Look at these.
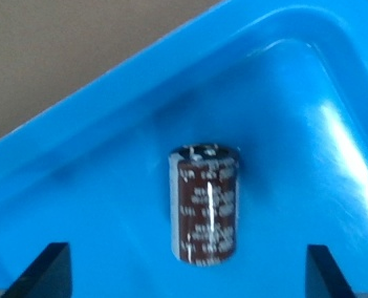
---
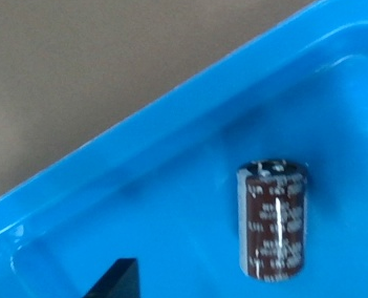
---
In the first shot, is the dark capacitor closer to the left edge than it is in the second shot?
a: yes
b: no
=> a: yes
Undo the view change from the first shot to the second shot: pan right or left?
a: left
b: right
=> b: right
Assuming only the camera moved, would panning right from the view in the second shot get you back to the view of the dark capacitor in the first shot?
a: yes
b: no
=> a: yes
